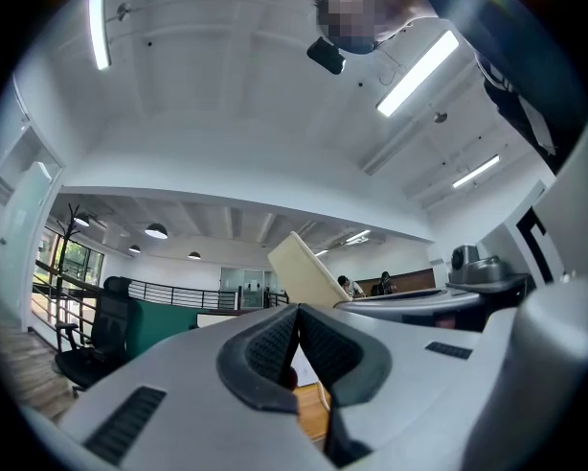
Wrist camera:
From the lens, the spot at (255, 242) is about 6.41 meters away.
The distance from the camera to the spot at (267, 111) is 1.85 meters.
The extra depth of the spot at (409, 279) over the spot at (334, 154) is 1.50 meters.
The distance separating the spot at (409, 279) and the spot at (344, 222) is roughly 4.07 meters.
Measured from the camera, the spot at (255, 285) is 6.44 meters away.
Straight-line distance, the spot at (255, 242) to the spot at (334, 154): 5.00 meters.
